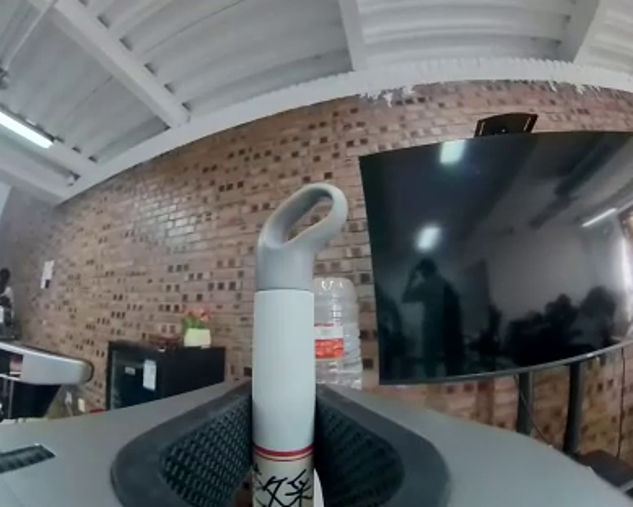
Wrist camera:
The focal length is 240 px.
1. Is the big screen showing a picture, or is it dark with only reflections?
Dark, with only reflections
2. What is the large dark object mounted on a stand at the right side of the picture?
It is a large flat-screen television or monitor.
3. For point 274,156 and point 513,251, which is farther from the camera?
The more distant is point 274,156.
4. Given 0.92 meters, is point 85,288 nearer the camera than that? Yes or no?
no
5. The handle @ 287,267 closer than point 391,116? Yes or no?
yes
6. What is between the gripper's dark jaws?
A white bottle with a grey loop top
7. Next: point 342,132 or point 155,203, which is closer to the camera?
It looks like point 342,132 is nearer.
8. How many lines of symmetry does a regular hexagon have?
A regular hexagon has six lines of symmetry.
